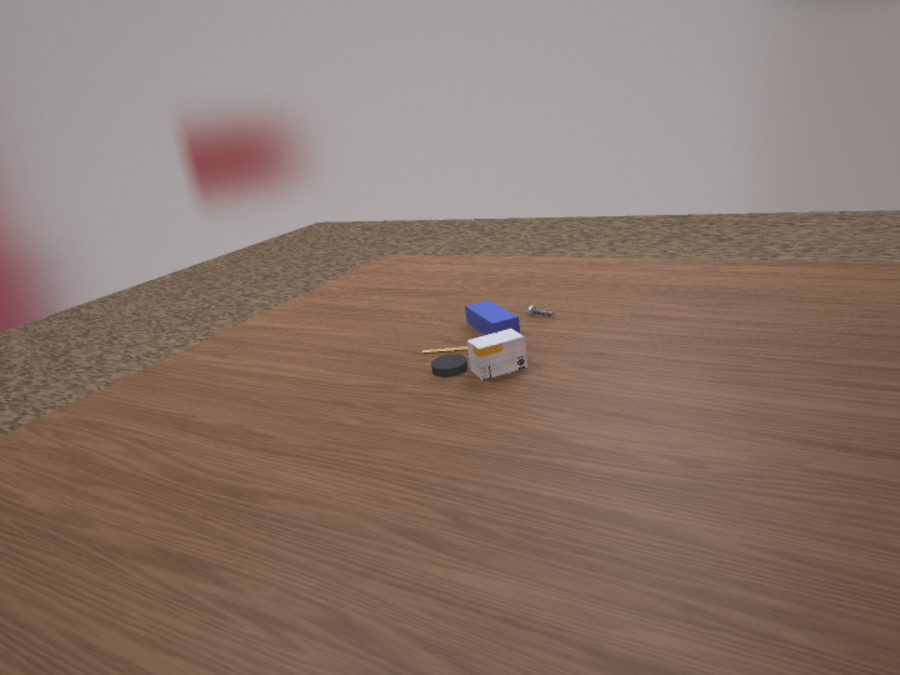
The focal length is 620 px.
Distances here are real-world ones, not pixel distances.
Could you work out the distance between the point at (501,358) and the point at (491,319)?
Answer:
12cm
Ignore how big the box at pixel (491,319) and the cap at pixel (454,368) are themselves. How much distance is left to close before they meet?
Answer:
7cm
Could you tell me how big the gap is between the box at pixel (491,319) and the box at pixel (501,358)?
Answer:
7cm
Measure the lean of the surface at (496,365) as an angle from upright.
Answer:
0 deg
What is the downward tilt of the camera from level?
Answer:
21 deg
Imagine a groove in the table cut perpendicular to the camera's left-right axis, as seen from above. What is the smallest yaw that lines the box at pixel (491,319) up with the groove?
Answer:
19 deg
